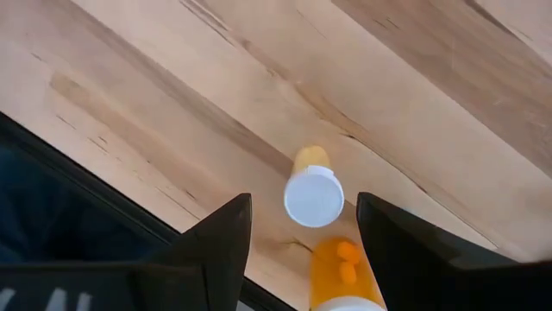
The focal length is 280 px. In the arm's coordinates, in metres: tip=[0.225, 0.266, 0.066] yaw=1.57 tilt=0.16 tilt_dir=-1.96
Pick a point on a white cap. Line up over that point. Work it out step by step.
White cap: at (315, 198)
Spot straight below the gripper: (311, 188)
Gap right in the picture ≈ 0.002 m
Gap up in the picture ≈ -0.005 m
Picture right, in the arm's axes = (cos(yaw), sin(yaw)) = (cos(1.57), sin(1.57)) = (0.001, 1.000)
Picture up, in the arm's axes = (-sin(yaw), cos(yaw)) = (-1.000, 0.001)
Move = gap right × picture right + gap up × picture up = 0.002 × (0.001, 1.000) + (-0.005) × (-1.000, 0.001) = (0.005, 0.002) m
Target = tip + move = (0.225, 0.266) + (0.005, 0.002) = (0.230, 0.268) m
Length of the move = √(0.005² + 0.002²) = 0.005 m
Lined up to begin with (within 0.02 m)? 0.005 < 0.02, so yes
